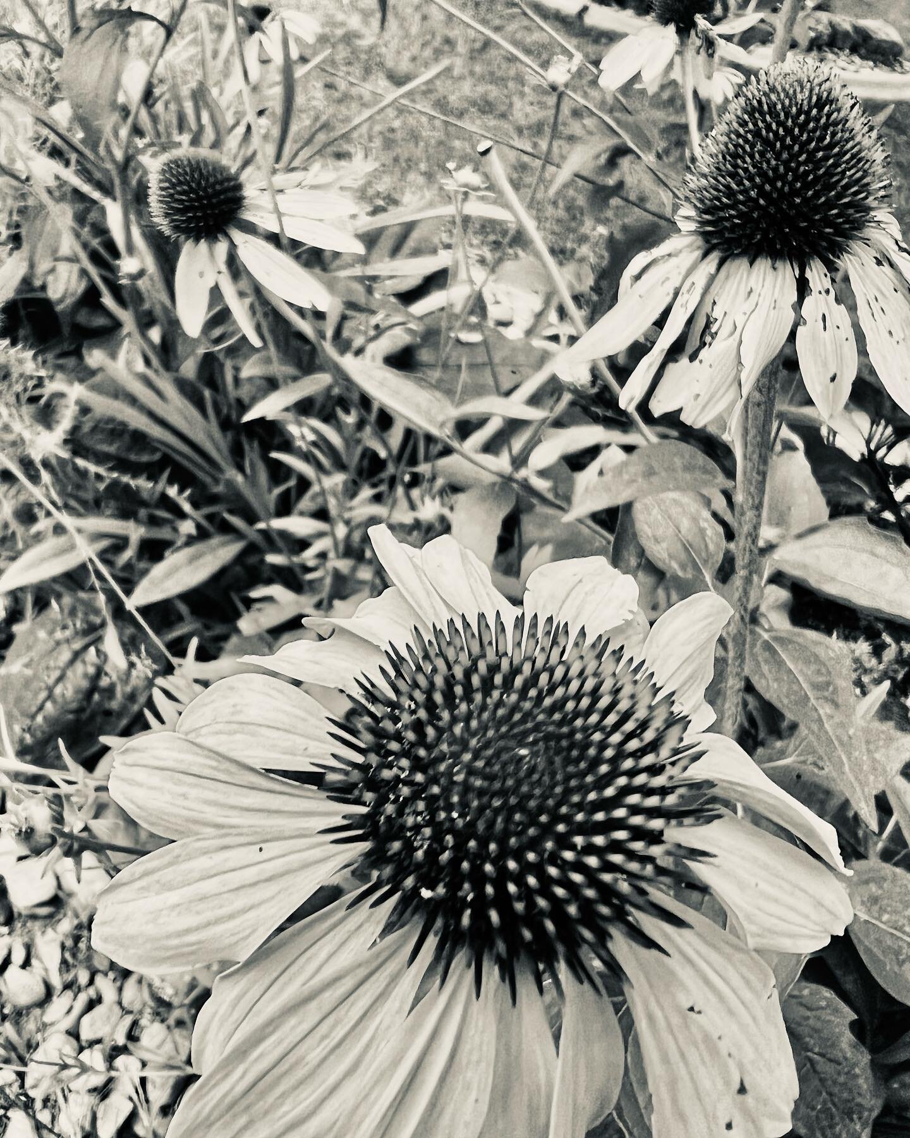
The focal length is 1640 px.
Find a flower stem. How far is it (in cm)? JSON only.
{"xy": [747, 537], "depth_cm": 27.7}
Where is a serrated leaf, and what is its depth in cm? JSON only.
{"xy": [817, 703], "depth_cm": 27.1}
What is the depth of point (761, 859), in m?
0.235
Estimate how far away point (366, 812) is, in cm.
24.2
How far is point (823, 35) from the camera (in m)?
0.415
